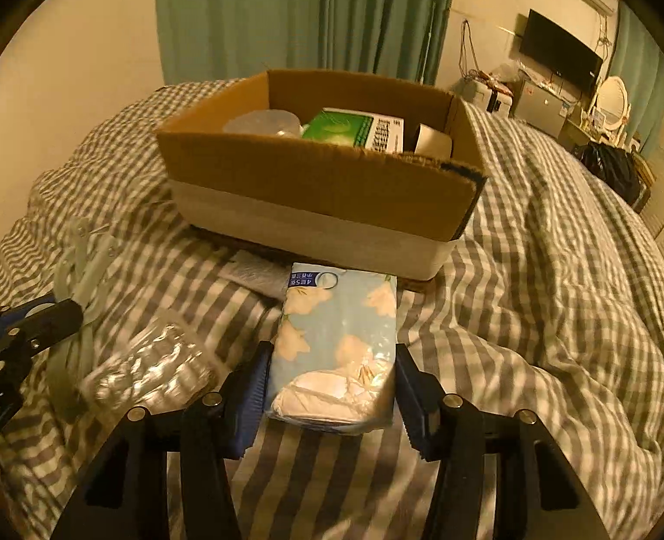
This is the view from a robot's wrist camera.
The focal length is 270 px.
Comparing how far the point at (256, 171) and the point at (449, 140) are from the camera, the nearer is the point at (256, 171).
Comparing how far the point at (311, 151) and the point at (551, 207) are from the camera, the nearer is the point at (311, 151).
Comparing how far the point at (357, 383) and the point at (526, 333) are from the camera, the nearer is the point at (357, 383).
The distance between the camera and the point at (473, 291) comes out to 19.9 cm.
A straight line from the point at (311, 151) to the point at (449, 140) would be 14.7 cm long.
